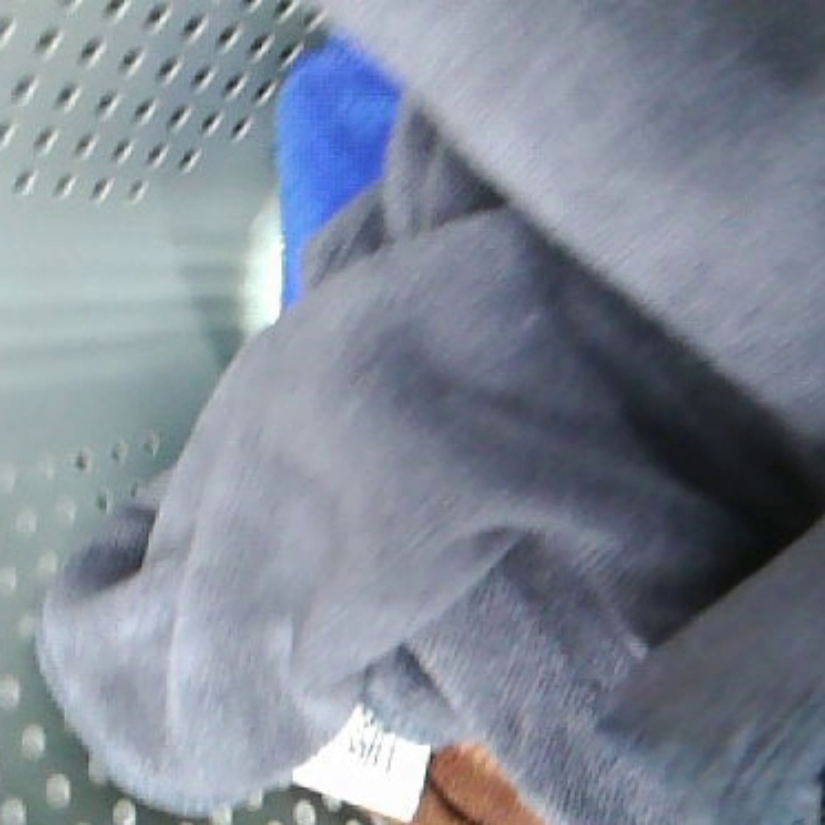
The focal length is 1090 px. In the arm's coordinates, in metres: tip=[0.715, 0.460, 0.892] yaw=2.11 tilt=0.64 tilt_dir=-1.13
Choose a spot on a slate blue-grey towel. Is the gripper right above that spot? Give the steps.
Slate blue-grey towel: pixel (579, 444)
Spot straight below the gripper: (619, 603)
Offset right in the image ~ -0.008 m
Offset up in the image ~ 0.024 m
Image right, in the arm's axes = (cos(yaw), sin(yaw)) = (cos(2.11), sin(2.11)) = (-0.513, 0.858)
Image up, in the arm's axes = (-sin(yaw), cos(yaw)) = (-0.858, -0.513)
Move = offset right * image right + offset up * image up = -0.008 * (-0.513, 0.858) + 0.024 * (-0.858, -0.513) = (-0.016, -0.019) m
Target = tip + move = (0.715, 0.460) + (-0.016, -0.019) = (0.699, 0.441) m
Length of the move = sqrt((-0.016)**2 + (-0.019)**2) = 0.025 m
Lined up (within 0.02 m)? 0.025 >= 0.02, so no
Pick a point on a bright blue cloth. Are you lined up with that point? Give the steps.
Bright blue cloth: pixel (331, 134)
Spot straight below the gripper: (619, 603)
Offset right in the image ~ -0.096 m
Offset up in the image ~ 0.068 m
Image right, in the arm's axes = (cos(yaw), sin(yaw)) = (cos(2.11), sin(2.11)) = (-0.513, 0.858)
Image up, in the arm's axes = (-sin(yaw), cos(yaw)) = (-0.858, -0.513)
Move = offset right * image right + offset up * image up = -0.096 * (-0.513, 0.858) + 0.068 * (-0.858, -0.513) = (-0.009, -0.117) m
Target = tip + move = (0.715, 0.460) + (-0.009, -0.117) = (0.706, 0.343) m
Length of the move = sqrt((-0.009)**2 + (-0.117)**2) = 0.117 m
Lined up (within 0.02 m)? 0.117 >= 0.02, so no
